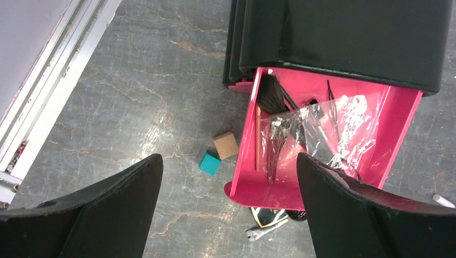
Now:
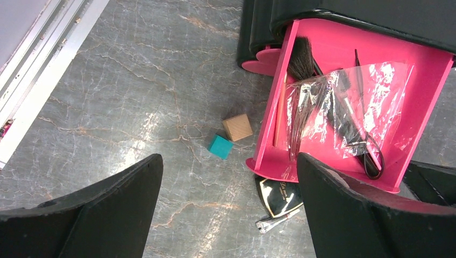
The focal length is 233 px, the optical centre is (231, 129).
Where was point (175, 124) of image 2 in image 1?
[168, 143]
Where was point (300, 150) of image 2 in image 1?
[277, 174]
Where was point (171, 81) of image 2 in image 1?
[164, 103]
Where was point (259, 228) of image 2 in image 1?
[249, 236]
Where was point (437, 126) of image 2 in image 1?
[434, 135]
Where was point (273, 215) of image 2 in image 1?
[262, 225]
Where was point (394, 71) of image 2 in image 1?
[366, 104]
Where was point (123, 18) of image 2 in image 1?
[118, 46]
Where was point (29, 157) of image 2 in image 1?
[41, 176]
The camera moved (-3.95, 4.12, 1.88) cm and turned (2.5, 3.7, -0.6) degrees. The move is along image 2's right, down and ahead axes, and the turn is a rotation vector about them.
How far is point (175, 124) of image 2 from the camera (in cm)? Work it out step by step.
Match in image 1: (168, 143)
Lens distortion: small
Corrected for the turn = (168, 143) rotated by (-2.5, -3.7, 0.6) degrees = (151, 153)
Disparity in y = 153 − 124 = 29 px
Pixels from centre = 153 − 129 = 24 px
Depth = (focal length × move down − pixels from centre × move ahead) ÷ disparity = (233 × 4.12 − 24 × 1.88) ÷ 29 = (959.96 − 45.12) ÷ 29 = 914.84 ÷ 29 = 31.5 cm
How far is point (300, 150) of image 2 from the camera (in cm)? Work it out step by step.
Match in image 1: (277, 174)
Lens distortion: small
Corrected for the turn = (277, 174) rotated by (-2.5, -3.7, 0.6) degrees = (261, 185)
Disparity in x = 261 − 300 = -39 px
Pixels from centre = 261 − 231 = 30 px
Depth = (focal length × move right − pixels from centre × move ahead) ÷ disparity = (233 × (-3.95) − 30 × 1.88) ÷ (-39) = (-920.35 − 56.4) ÷ (-39) = -976.75 ÷ (-39) = 25.0 cm
